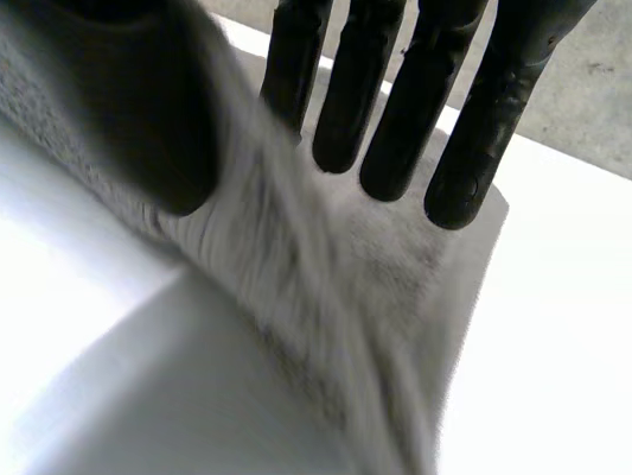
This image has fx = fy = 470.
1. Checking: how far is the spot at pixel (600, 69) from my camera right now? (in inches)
22.0 inches
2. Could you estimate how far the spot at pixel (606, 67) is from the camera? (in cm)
55.6 centimetres
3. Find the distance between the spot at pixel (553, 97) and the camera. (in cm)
58.9 centimetres
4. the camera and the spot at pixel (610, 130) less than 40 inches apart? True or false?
true
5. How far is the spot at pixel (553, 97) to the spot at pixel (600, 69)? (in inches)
2.3 inches
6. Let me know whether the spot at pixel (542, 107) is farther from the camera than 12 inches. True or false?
true
